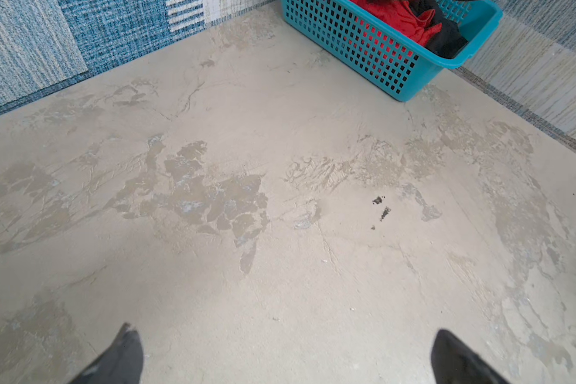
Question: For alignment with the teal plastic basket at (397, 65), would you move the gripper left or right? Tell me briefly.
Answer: Right, that's it.

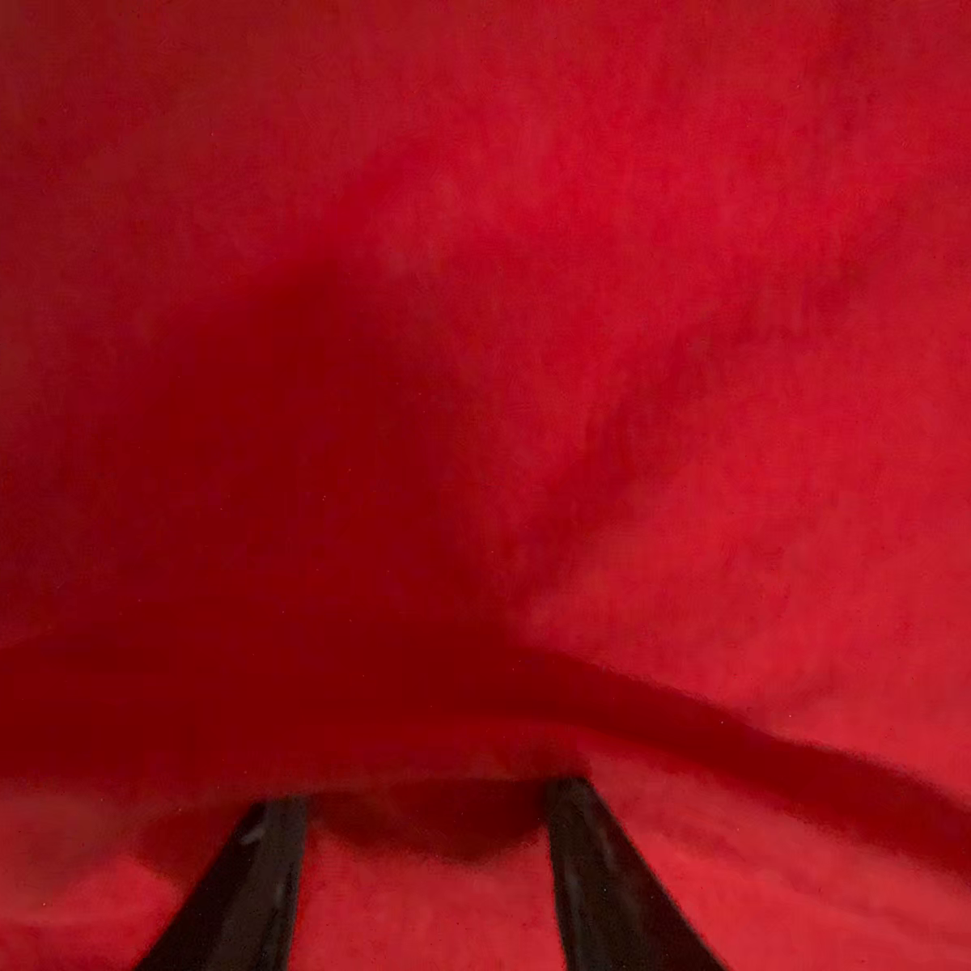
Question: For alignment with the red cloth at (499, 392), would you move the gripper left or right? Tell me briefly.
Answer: Right, that's it.

